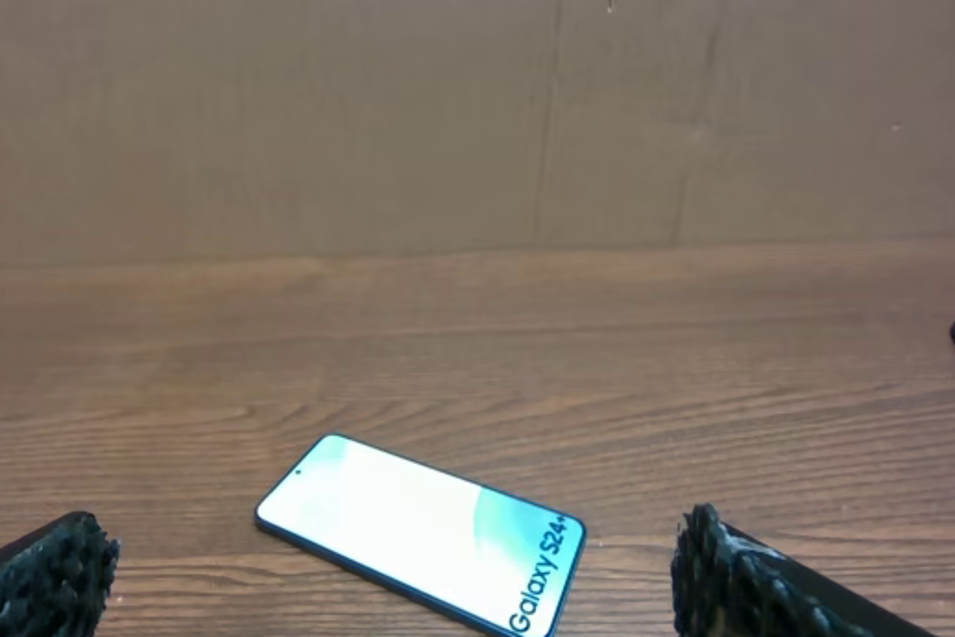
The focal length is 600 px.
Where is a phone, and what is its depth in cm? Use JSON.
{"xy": [462, 545], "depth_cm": 28.2}
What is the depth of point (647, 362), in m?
0.432
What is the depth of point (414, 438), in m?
0.368
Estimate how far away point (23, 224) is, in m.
0.589
